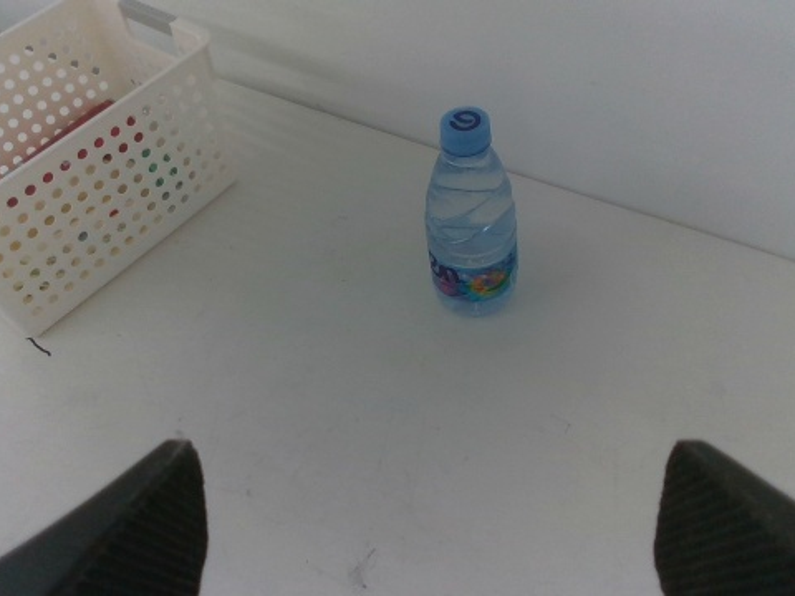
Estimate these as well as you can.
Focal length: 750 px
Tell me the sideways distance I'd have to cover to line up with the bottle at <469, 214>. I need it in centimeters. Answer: Best guess: 4.3 cm right.
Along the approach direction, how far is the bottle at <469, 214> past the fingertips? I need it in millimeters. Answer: I'd say 375 mm.
